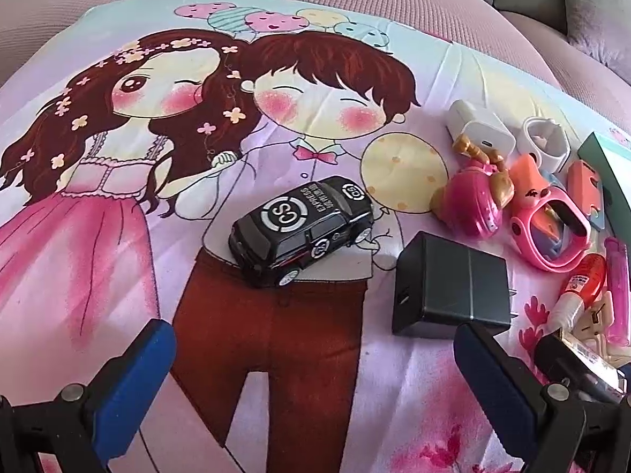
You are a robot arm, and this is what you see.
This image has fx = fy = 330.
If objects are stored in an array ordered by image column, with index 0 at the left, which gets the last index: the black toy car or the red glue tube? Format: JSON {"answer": "the red glue tube"}
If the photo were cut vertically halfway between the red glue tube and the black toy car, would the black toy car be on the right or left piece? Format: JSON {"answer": "left"}
